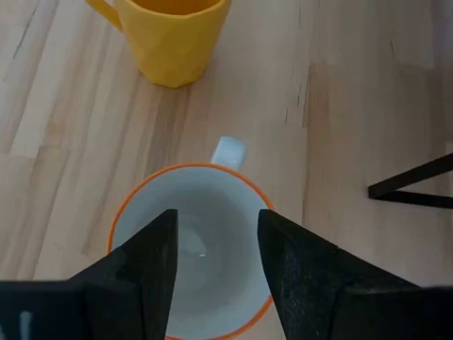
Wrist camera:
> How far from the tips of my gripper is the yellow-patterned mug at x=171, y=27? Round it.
Approx. 6 inches.
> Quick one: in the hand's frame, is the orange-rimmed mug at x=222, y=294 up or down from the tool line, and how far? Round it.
2 inches down.
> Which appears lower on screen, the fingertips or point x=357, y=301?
Point x=357, y=301.
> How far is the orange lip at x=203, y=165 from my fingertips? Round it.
Approx. 2 inches.
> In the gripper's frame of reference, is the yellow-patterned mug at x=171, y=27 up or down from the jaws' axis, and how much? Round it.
3 inches up.
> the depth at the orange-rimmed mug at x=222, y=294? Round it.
Approx. 6 inches.
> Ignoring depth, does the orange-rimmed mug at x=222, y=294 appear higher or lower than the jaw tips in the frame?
Lower.
